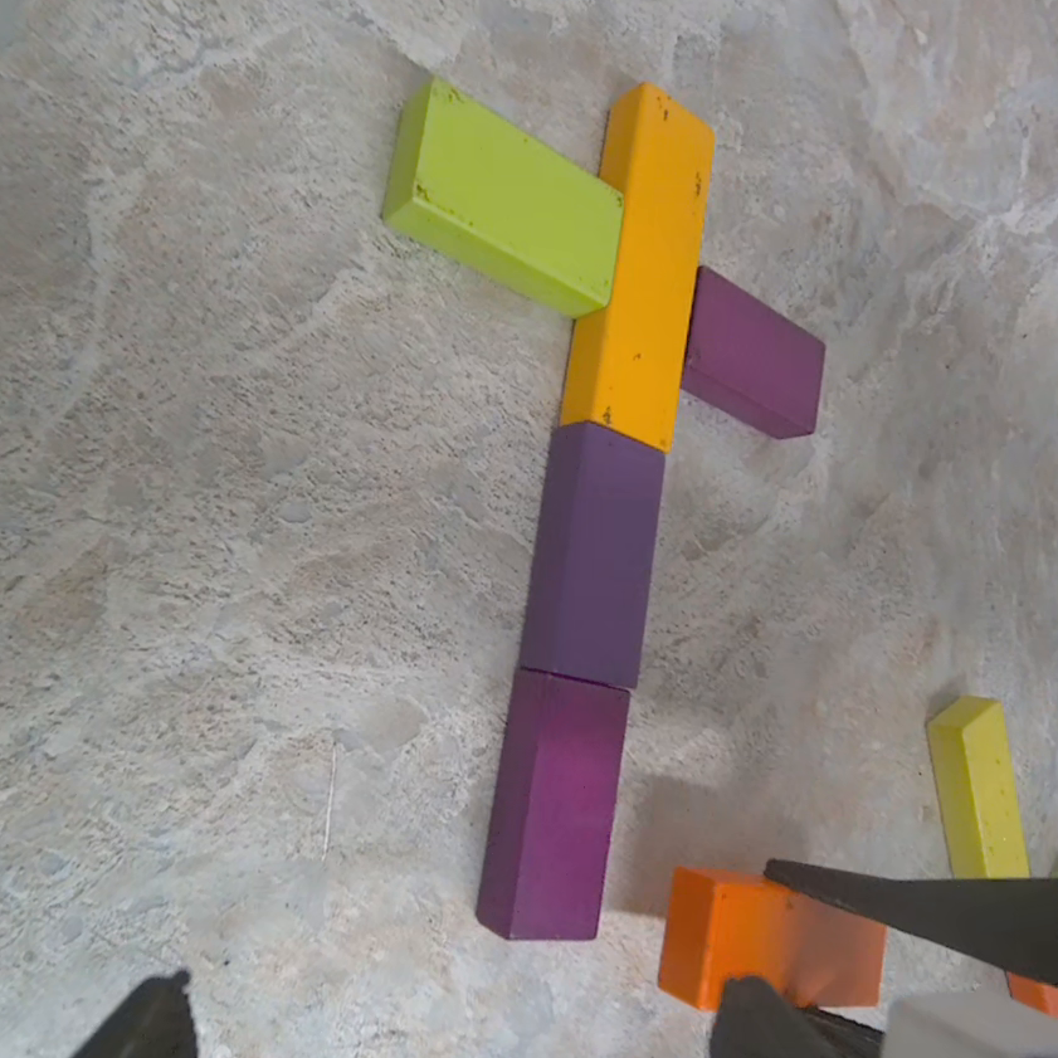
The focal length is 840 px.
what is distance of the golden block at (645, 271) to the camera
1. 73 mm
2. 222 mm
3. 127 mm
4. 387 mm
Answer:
2.
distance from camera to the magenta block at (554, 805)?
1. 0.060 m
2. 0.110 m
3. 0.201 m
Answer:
3.
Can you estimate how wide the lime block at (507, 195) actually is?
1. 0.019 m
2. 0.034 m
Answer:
2.
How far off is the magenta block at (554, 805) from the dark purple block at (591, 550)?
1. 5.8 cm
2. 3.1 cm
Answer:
1.
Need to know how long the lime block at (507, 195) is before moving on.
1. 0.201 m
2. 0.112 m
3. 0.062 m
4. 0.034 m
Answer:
3.
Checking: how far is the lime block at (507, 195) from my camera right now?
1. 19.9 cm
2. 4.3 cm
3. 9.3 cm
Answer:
1.
